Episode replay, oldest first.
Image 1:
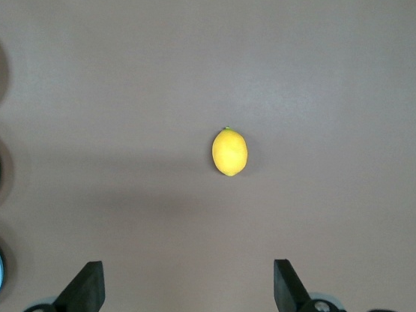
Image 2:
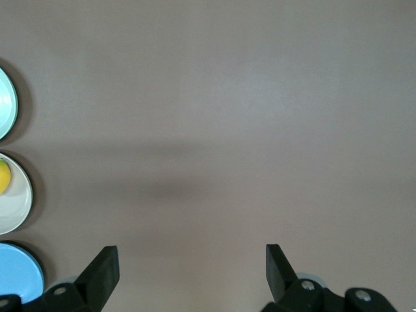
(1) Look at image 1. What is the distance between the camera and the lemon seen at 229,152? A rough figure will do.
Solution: approximately 51 cm
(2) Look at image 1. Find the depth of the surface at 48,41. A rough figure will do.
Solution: approximately 57 cm
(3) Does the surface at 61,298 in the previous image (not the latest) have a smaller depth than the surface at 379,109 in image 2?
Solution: yes
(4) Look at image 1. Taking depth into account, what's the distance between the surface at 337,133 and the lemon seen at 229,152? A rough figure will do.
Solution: approximately 22 cm
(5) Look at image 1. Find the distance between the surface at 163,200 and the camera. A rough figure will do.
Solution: approximately 59 cm
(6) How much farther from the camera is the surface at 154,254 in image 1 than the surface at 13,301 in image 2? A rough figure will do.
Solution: 51 cm
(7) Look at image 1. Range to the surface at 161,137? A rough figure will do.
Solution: approximately 58 cm
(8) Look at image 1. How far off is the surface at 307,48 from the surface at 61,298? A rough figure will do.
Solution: approximately 56 cm
